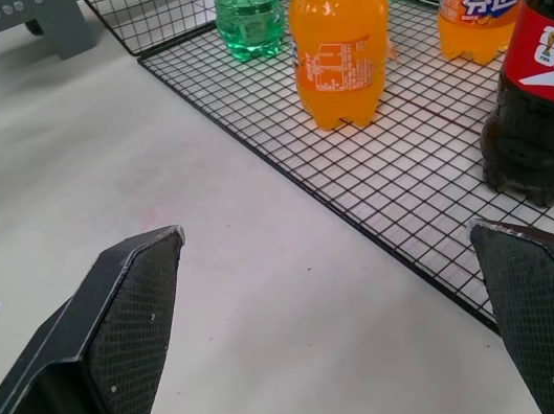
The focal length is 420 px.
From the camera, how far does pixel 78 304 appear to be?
0.067 m

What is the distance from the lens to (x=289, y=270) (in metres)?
0.228

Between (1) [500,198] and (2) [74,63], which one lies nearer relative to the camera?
(1) [500,198]

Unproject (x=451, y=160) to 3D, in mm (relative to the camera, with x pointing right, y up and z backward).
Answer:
(115, 31, -271)

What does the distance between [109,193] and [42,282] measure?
0.250 feet

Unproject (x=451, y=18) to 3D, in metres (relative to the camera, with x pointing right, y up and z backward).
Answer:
(0.136, 0.147, -0.322)

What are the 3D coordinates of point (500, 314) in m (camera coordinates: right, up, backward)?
(0.050, -0.024, -0.090)

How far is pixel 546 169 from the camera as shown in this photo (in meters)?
0.217

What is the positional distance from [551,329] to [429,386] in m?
0.122

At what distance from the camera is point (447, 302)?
0.202 meters

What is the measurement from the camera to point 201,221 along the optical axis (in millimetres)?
265

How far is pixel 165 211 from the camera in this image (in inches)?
10.86

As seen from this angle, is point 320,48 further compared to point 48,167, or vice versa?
point 48,167

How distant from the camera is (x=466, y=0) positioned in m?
0.304

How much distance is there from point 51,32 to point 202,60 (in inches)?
6.32

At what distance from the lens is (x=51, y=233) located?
0.276 metres

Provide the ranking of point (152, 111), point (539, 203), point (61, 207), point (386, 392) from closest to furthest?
point (386, 392), point (539, 203), point (61, 207), point (152, 111)

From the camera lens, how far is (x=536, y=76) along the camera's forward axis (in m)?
0.198

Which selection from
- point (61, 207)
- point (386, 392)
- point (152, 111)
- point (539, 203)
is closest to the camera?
point (386, 392)

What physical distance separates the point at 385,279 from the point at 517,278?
136 millimetres

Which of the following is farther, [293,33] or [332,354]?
[293,33]

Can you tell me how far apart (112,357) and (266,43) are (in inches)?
14.39

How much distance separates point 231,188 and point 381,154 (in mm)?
105
